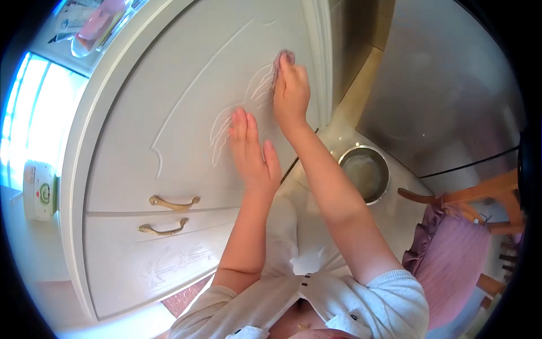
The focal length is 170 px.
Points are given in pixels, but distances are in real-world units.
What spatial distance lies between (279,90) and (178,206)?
0.872ft

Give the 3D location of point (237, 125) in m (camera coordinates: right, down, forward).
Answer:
(-0.044, -0.071, 0.259)

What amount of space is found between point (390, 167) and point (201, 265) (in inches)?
37.87

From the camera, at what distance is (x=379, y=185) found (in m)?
0.672

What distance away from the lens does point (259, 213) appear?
0.323 meters

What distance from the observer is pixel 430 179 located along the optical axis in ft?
2.039

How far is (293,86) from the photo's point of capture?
0.270m

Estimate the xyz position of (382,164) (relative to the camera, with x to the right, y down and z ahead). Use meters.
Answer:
(0.522, -0.030, 0.659)

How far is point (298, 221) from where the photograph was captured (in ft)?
2.684

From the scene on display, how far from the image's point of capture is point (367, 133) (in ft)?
2.442

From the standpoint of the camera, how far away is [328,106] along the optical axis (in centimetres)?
63.7

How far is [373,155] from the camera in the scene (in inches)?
26.83

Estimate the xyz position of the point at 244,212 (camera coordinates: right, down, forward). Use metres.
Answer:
(-0.043, 0.079, 0.328)

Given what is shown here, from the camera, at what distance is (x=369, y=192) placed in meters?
0.703

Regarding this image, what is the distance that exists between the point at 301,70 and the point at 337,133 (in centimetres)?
60.7
